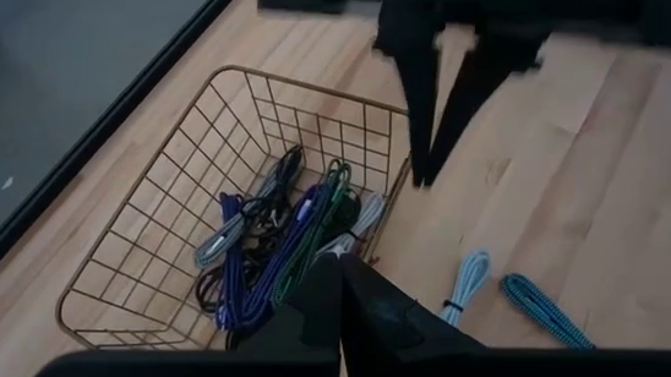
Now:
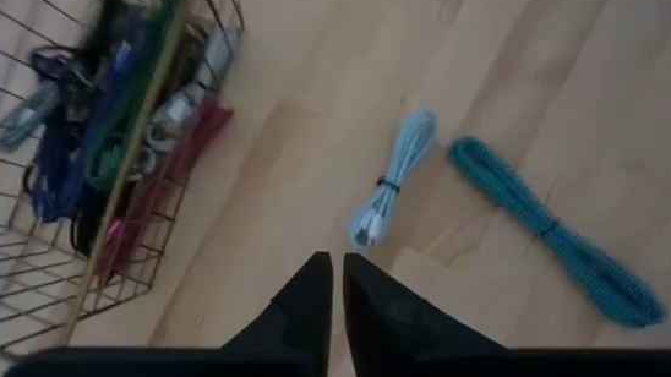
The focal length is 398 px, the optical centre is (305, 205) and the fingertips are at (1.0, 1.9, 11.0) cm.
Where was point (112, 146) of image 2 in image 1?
[288, 277]
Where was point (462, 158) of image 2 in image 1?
[511, 290]
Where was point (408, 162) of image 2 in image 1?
[469, 289]
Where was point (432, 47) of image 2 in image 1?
[483, 203]
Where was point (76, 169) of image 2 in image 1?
[259, 291]
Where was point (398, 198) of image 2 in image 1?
[462, 316]
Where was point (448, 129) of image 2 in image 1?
[499, 266]
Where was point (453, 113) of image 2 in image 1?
[501, 254]
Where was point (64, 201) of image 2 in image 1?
[247, 315]
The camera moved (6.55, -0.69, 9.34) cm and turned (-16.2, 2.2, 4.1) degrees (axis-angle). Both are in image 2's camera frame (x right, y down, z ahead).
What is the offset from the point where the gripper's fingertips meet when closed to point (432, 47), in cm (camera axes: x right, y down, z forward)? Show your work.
Same point in image 1: (483, 203)
Lens distortion: small
Without the rotation = (483, 203) rotated by (16.2, -2.2, -4.1) degrees = (468, 75)
Disparity in x = 468 - 432 = 36 px
Pixels from centre = 468 - 305 = 163 px
Depth = (focal length * move right - pixels from centre * move ahead) / disparity = (398 * 6.55 - 163 * 9.34) / 36 = (2606.9 - 1522.42) / 36 = 1084.48 / 36 = 30.1 cm
Right of the camera ≈ 9.7 cm
Down from the camera ≈ -12.1 cm
From the fingertips = (right, down, depth) - fingertips = (9.7, -12.1, 30.1) - (1.0, 1.9, 11.0) = (8.7, -14.0, 19.1) cm
Between the fingers? no
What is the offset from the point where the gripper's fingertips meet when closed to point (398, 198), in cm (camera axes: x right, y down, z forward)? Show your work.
Same point in image 1: (462, 316)
Lens distortion: small
Without the rotation = (462, 316) rotated by (16.2, -2.2, -4.1) degrees = (443, 190)
Disparity in x = 443 - 398 = 45 px
Pixels from centre = 443 - 305 = 138 px
Depth = (focal length * move right - pixels from centre * move ahead) / disparity = (398 * 6.55 - 138 * 9.34) / 45 = (2606.9 - 1288.92) / 45 = 1317.98 / 45 = 29.3 cm
Right of the camera = (x - centre x) * depth / focal length = (398 - 305) * 29.3 / 398 = 6.8 cm
Down from the camera = (y - centre y) * depth / focal length = (198 - 205) * 29.3 / 398 = -0.5 cm
From the fingertips = (right, down, depth) - fingertips = (6.8, -0.5, 29.3) - (1.0, 1.9, 11.0) = (5.8, -2.4, 18.3) cm
Between the fingers? no
